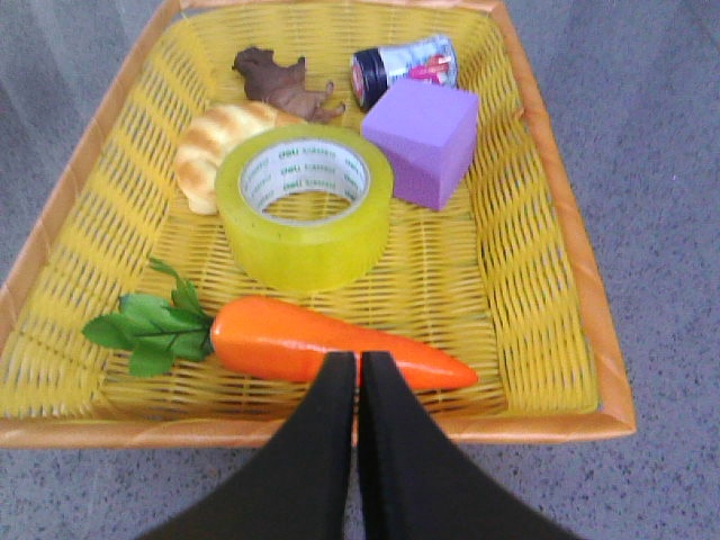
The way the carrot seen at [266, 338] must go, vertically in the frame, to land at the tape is up.
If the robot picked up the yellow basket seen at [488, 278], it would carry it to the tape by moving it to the left in the frame.
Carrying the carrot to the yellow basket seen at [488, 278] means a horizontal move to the right in the frame.
